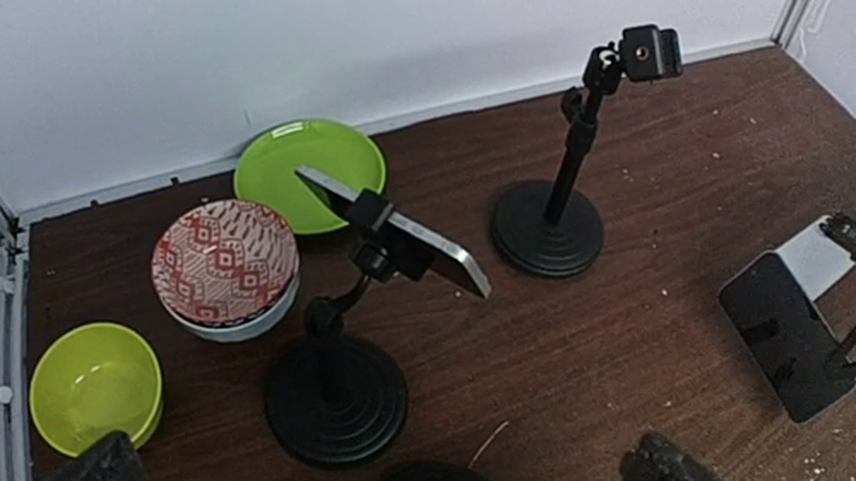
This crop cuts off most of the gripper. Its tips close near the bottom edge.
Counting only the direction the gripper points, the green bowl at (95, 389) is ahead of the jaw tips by 24.2 cm.
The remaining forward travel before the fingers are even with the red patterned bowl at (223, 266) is 34.4 cm.
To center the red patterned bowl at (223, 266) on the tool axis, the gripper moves 13.9 cm left and 18.2 cm down.
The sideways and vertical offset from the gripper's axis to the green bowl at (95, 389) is 23.8 cm left and 24.5 cm down.
